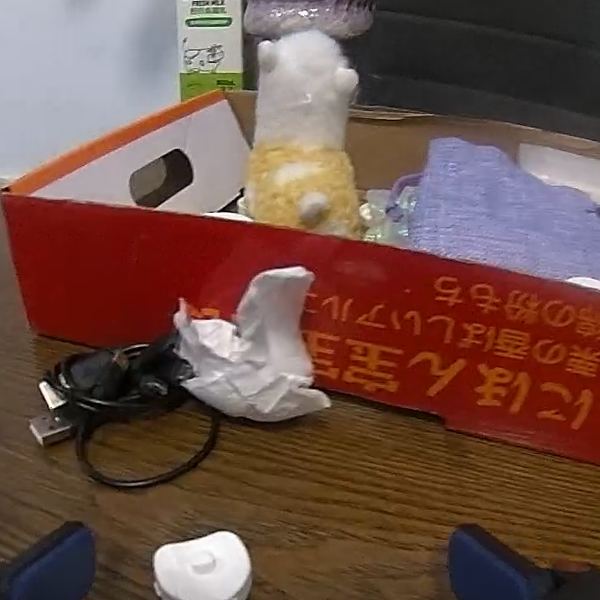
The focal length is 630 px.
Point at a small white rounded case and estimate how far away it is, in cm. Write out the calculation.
Pixel: (203, 574)
Endpoints: (157, 595), (252, 571)
Apparent span = sqrt((252 - 157)**2 + (595 - 571)**2) = 98 px
Actual span ~ 2.6 cm
Depth = focal length * actual span / apparent span = 630 * 2.6 / 98 = 16.7 cm
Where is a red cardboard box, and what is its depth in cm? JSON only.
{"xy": [442, 364], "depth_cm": 20.9}
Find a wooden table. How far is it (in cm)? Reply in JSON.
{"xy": [358, 532], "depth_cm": 19.1}
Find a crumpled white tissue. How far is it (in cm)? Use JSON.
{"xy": [253, 352], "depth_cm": 20.3}
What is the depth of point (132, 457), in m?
0.217
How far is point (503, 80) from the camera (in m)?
0.490
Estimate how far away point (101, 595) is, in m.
0.171
